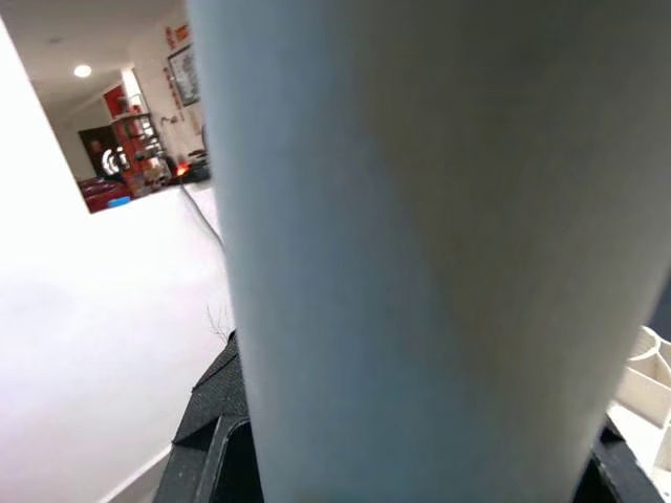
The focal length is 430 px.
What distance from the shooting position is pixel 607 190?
0.148ft

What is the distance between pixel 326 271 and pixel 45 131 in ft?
4.023

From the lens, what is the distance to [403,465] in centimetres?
5.6

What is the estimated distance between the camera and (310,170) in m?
0.046

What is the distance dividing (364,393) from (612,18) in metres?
0.048

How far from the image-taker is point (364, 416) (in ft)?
0.178

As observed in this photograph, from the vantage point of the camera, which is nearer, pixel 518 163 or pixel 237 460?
pixel 518 163

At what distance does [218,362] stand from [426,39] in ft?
0.225

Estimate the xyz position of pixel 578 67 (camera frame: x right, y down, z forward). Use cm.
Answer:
(2.4, -1.8, 4.2)

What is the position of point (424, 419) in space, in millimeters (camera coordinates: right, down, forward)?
(10, 22, 53)

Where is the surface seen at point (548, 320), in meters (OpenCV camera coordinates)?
(0.024, 0.008, 0.048)

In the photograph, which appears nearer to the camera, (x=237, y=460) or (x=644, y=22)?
(x=644, y=22)

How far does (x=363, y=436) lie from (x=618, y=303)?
0.035 m

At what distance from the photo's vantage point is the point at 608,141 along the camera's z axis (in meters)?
0.044

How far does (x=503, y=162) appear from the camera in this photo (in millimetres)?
44

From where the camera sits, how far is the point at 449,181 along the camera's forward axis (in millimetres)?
44

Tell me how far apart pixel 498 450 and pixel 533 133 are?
3.9cm

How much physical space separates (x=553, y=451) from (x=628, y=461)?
0.047 ft

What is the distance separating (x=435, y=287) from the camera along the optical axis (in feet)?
0.154

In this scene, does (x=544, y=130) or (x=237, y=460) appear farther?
(x=237, y=460)

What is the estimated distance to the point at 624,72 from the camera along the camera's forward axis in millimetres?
43
